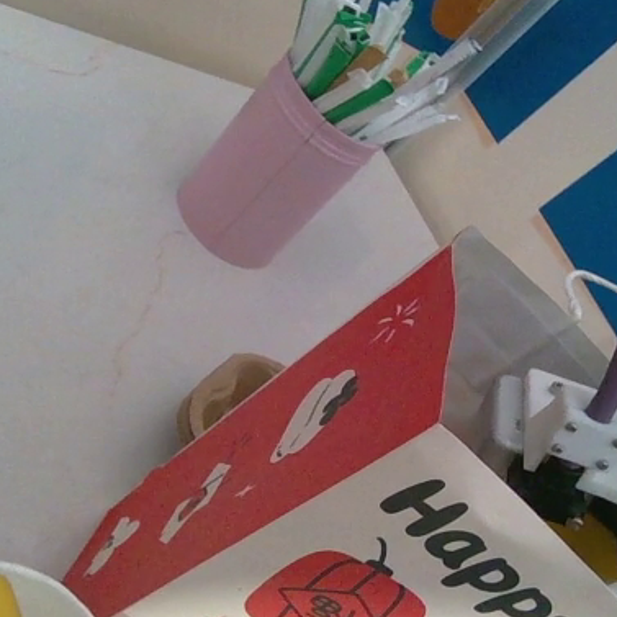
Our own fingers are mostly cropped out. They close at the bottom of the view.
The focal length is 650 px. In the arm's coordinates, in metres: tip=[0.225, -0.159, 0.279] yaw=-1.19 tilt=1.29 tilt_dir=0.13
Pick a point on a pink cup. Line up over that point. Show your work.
Pink cup: at (279, 164)
Where the gripper would land: below the picture
Error right in the picture ≈ 0.074 m
Error up in the picture ≈ 0.408 m
Picture right, in the arm's axes = (cos(yaw), sin(yaw)) = (cos(-1.19), sin(-1.19)) = (0.372, -0.928)
Picture up, in the arm's axes = (-sin(yaw), cos(yaw)) = (0.928, 0.372)
Move = error right × picture right + error up × picture up = 0.074 × (0.372, -0.928) + 0.408 × (0.928, 0.372) = (0.406, 0.083) m
Goal = tip + move = (0.225, -0.159) + (0.406, 0.083) = (0.631, -0.076) m
Length of the move = √(0.406² + 0.083²) = 0.414 m
Lined up already (within 0.02 m)? 0.414 ≥ 0.02, so no
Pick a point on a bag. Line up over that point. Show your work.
Bag: at (324, 585)
Where the gripper would land: below the picture
Error right in the picture ≈ 0.053 m
Error up in the picture ≈ 0.042 m
Picture right, in the arm's axes = (cos(yaw), sin(yaw)) = (cos(-1.19), sin(-1.19)) = (0.372, -0.928)
Picture up, in the arm's axes = (-sin(yaw), cos(yaw)) = (0.928, 0.372)
Move = error right × picture right + error up × picture up = 0.053 × (0.372, -0.928) + 0.042 × (0.928, 0.372) = (0.059, -0.034) m
Goal = tip + move = (0.225, -0.159) + (0.059, -0.034) = (0.284, -0.193) m
Length of the move = √(0.059² + (-0.034)²) = 0.068 m
Lined up already (within 0.02 m)? 0.068 ≥ 0.02, so no
